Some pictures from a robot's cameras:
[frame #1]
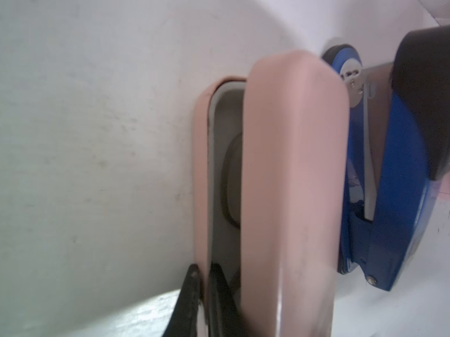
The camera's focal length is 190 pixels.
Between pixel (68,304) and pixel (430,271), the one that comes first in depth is pixel (68,304).
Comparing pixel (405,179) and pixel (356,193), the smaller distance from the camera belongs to pixel (405,179).
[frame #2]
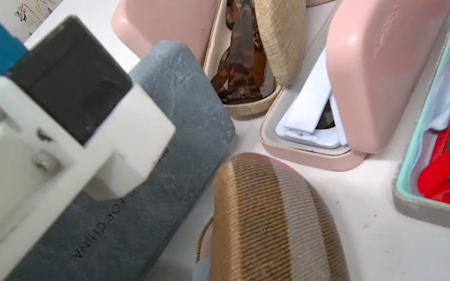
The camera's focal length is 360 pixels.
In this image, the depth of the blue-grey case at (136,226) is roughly 19.0 centimetres.
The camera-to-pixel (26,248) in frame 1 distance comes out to 6.1 centimetres.
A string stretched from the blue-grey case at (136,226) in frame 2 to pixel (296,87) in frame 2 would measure 13.4 centimetres.
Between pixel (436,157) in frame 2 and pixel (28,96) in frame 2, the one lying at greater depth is pixel (436,157) in frame 2.
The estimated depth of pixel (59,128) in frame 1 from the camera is 6.2 centimetres.
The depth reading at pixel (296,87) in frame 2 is 24.4 centimetres.
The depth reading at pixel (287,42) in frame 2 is 21.7 centimetres.
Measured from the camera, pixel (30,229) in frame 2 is 9.2 centimetres away.
